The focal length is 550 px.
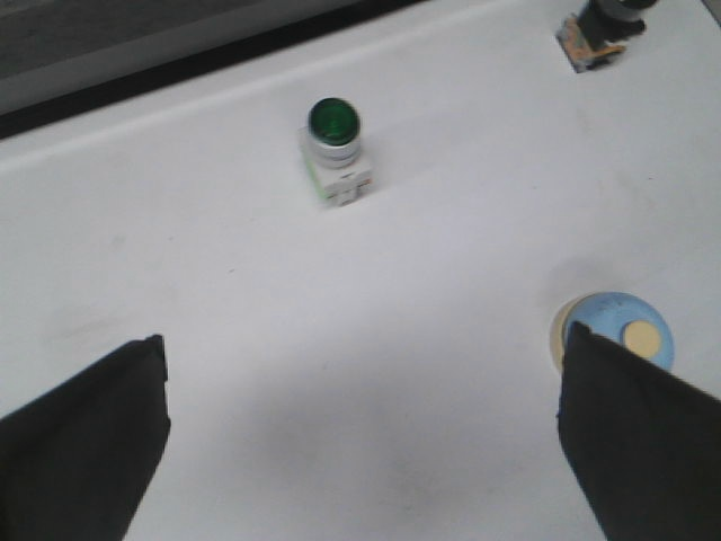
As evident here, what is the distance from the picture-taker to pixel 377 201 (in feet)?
1.120

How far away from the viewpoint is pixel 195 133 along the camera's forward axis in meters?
0.343

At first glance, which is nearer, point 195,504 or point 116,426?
point 116,426

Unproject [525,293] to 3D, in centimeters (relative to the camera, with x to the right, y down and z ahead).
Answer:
(9.9, 2.9, 33.3)

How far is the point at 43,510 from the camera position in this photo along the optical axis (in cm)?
6.6

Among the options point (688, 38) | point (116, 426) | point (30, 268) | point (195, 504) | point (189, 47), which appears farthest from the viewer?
point (688, 38)

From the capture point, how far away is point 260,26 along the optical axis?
1.125ft

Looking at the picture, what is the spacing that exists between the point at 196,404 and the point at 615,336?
8.91 inches

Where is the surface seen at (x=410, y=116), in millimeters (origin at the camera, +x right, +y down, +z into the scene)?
(32, -84, 360)

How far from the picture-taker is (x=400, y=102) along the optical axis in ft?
1.190

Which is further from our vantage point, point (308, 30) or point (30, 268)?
point (308, 30)

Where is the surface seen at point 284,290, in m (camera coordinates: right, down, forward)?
(-0.045, 0.026, 0.321)

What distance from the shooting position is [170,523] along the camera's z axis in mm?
281

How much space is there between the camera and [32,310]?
0.303 m

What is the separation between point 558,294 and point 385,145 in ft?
0.459

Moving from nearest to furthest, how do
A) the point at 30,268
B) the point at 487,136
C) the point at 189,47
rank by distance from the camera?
the point at 30,268 < the point at 189,47 < the point at 487,136

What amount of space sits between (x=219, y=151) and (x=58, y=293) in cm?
12.1

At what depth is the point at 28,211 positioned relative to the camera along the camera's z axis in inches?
12.55

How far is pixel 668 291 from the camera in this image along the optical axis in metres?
0.341

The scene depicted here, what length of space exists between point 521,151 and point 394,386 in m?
0.171

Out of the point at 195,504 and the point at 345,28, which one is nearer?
the point at 195,504

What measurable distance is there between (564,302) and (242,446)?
0.664 ft

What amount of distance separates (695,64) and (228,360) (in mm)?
372
